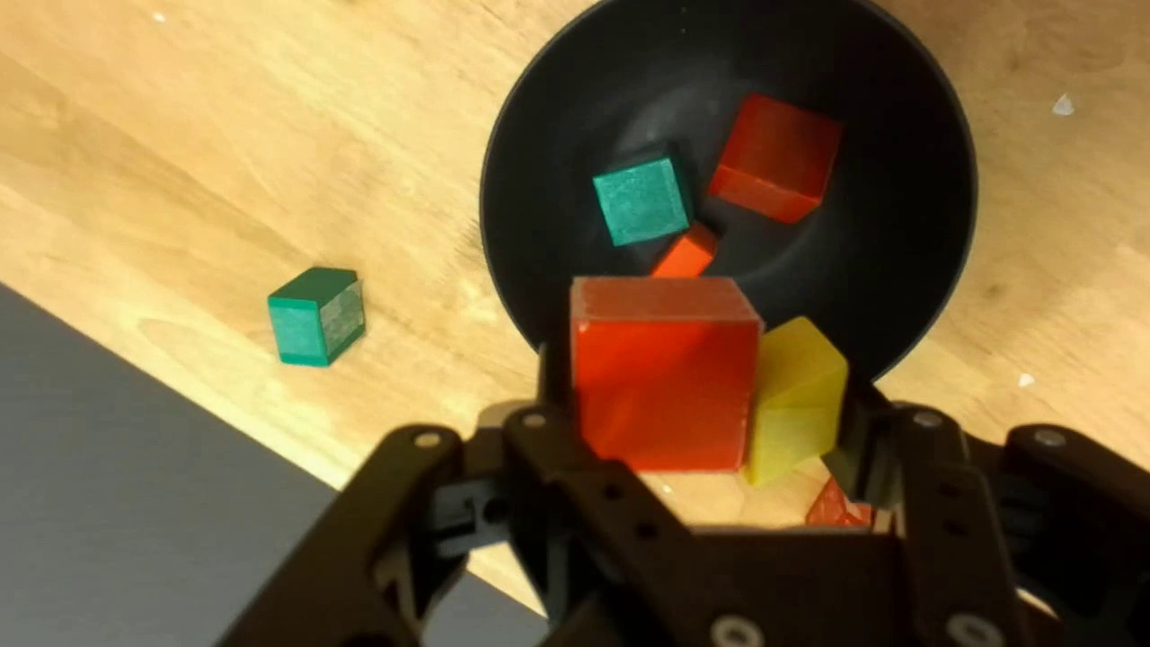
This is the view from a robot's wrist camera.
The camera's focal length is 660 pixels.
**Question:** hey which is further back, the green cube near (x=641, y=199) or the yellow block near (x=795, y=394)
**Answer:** the green cube

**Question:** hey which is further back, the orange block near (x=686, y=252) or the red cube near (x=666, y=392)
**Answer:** the orange block

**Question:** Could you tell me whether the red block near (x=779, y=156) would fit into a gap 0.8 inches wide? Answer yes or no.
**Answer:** no

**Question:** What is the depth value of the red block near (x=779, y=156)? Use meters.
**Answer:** 0.25 meters

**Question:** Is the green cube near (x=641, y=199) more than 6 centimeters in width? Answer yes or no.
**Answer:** no

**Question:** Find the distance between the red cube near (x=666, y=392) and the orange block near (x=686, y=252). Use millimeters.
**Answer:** 158 millimeters

